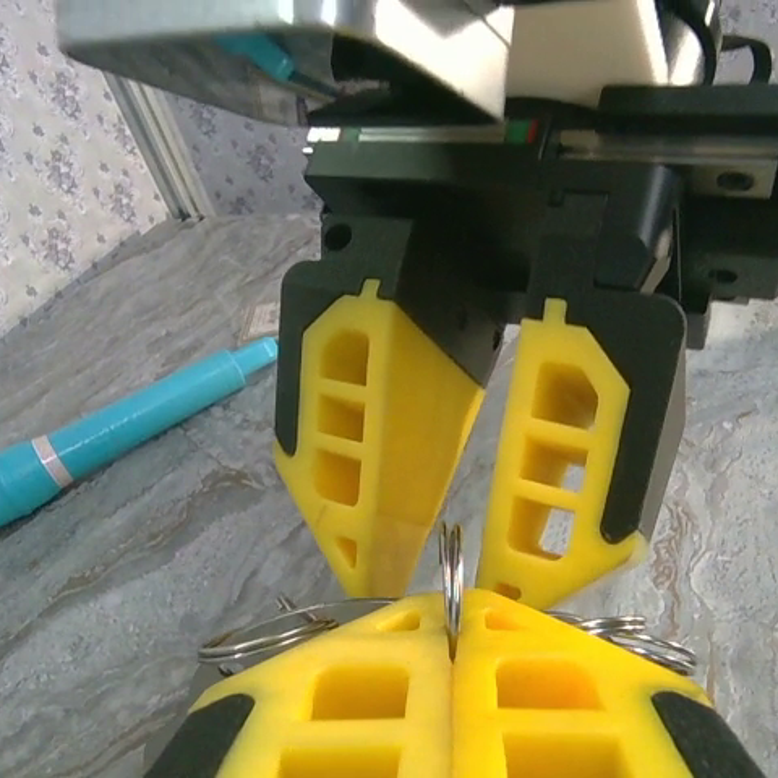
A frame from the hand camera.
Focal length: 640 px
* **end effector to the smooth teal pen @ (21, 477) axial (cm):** 26.3
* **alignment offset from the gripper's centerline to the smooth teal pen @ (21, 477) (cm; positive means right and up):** -26.7, -14.9
